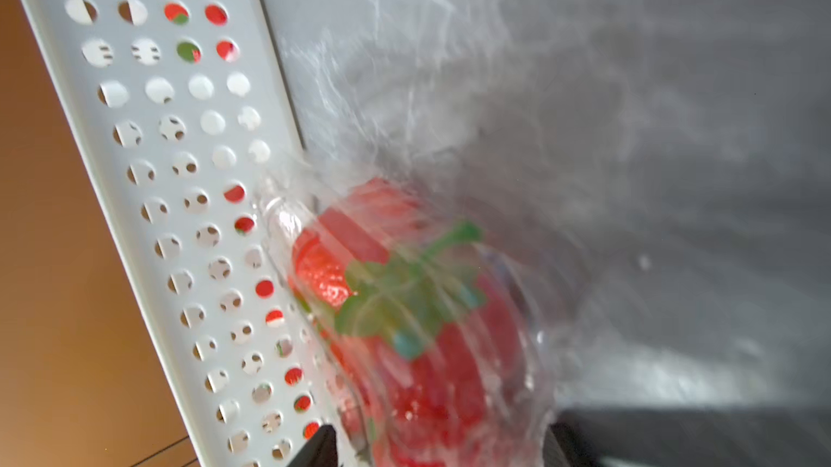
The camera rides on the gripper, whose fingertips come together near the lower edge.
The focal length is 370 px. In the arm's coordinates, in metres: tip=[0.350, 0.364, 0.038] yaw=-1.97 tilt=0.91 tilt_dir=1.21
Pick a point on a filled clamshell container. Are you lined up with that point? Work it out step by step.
Filled clamshell container: at (513, 324)
Where the gripper would land if lowered straight down: (444, 445)
Gap right in the picture ≈ 0.002 m
Gap up in the picture ≈ 0.029 m
Picture right, in the arm's axes = (cos(yaw), sin(yaw)) = (cos(-1.97), sin(-1.97)) = (-0.389, -0.921)
Picture up, in the arm's axes = (-sin(yaw), cos(yaw)) = (0.921, -0.389)
Move = gap right × picture right + gap up × picture up = 0.002 × (-0.389, -0.921) + 0.029 × (0.921, -0.389) = (0.026, -0.013) m
Target = tip + move = (0.350, 0.364) + (0.026, -0.013) = (0.376, 0.351) m
Distance to move = √(0.026² + (-0.013)²) = 0.029 m
Lined up (within 0.02 m)? 0.029 ≥ 0.02, so no
